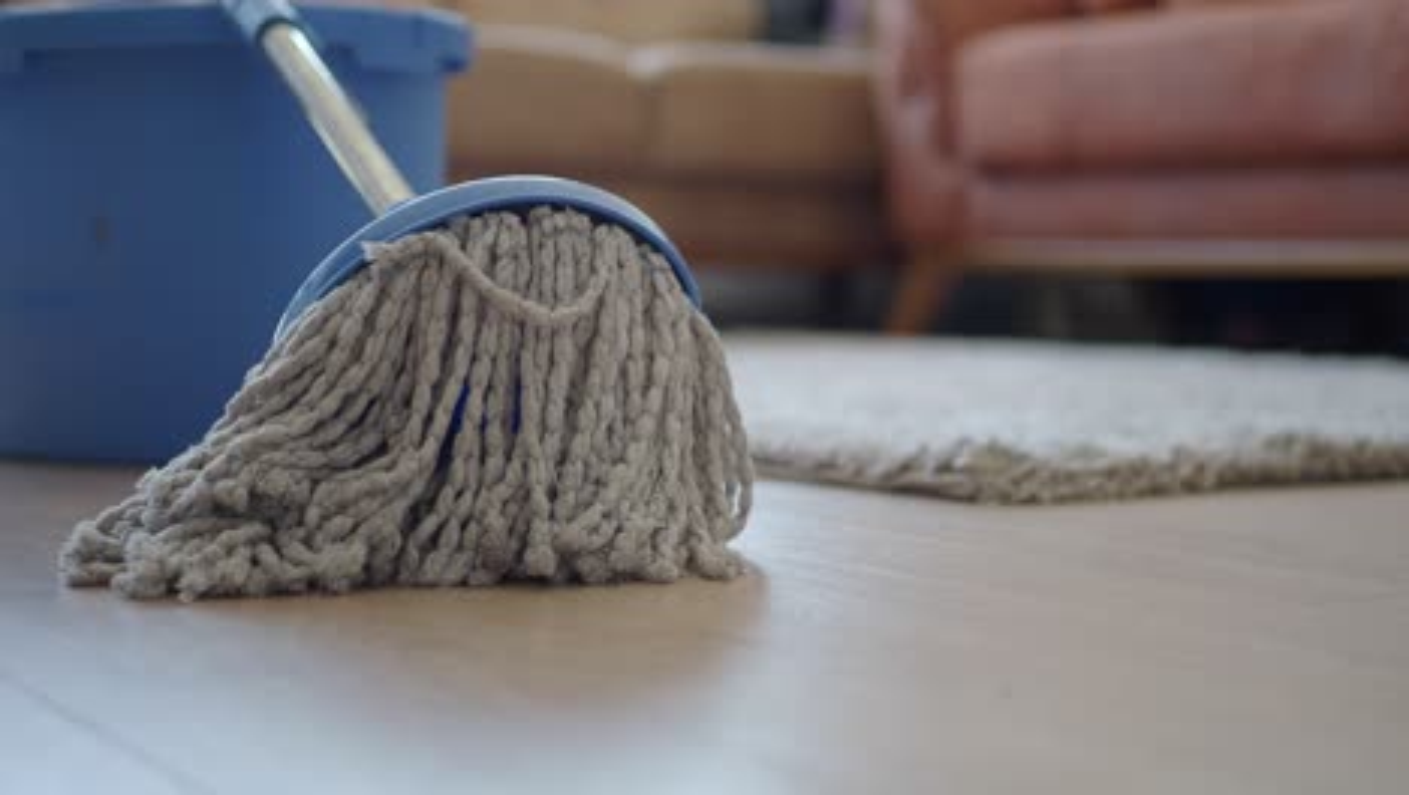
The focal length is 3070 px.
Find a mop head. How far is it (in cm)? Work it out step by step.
Pixel: (459, 432)
Edges: (73, 534), (724, 365)
Apparent span = sqrt((724 - 73)^2 + (534 - 365)^2) = 673 px
Real span ≈ 29.0 cm
Depth = focal length * real span / apparent span = 3070 * 29.0 / 673 = 132.3 cm
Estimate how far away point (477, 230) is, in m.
1.339
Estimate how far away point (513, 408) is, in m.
1.331
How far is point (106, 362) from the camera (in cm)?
161.5
